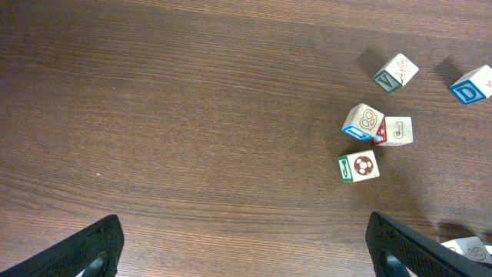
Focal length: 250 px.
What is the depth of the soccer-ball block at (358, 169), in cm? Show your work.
Real size ≈ 2.9 cm
Edge pixels: (355, 153), (361, 180)
Size in pixels = sqrt((361 - 355)^2 + (180 - 153)^2) = 28 px
Depth = focal length * real size / size in pixels = 250 * 2.9 / 28 = 25.9 cm
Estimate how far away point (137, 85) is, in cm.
31.7
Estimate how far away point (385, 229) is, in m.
0.084
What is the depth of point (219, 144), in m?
0.306
